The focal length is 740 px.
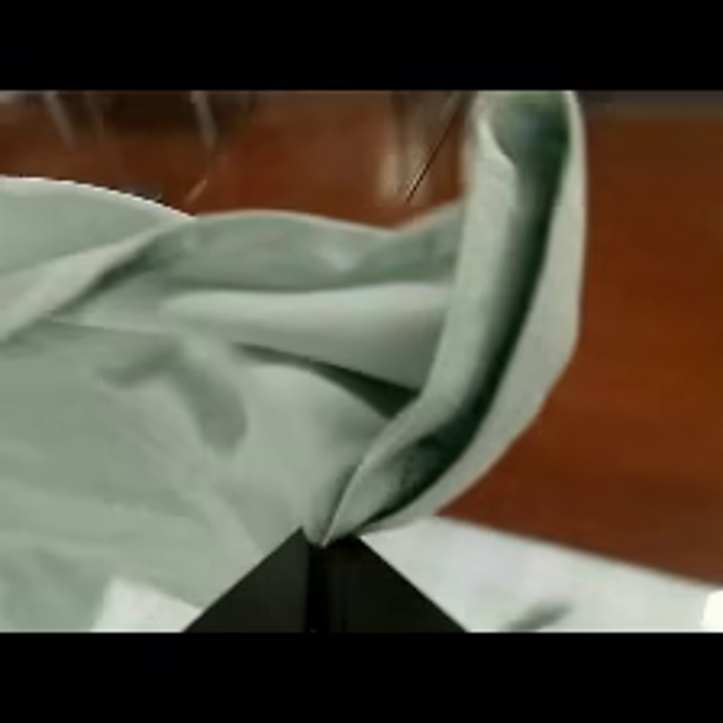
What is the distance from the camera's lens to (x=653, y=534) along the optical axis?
0.710 metres

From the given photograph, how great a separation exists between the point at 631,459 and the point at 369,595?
696mm

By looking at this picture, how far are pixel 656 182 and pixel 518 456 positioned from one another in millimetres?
532

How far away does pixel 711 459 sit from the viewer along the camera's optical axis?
0.752m

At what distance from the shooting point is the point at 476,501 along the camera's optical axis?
769 millimetres

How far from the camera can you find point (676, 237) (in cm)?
98.0

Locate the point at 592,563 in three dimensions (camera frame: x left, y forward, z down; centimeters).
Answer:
(-26.4, 70.4, 15.3)

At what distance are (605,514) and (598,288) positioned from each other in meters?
0.337

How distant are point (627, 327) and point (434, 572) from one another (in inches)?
15.70

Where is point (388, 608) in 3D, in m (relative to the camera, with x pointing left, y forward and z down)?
(-0.015, 0.146, 0.041)

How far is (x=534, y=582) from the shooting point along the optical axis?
0.704 meters

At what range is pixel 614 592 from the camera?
26.88 inches

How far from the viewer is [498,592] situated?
705mm

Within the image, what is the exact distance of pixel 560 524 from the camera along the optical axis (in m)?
0.736

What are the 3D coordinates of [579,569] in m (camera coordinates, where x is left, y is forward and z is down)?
(-0.252, 0.703, 0.159)

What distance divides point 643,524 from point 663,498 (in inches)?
1.46

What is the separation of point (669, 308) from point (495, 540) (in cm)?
38.9

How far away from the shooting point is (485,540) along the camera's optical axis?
0.740 meters
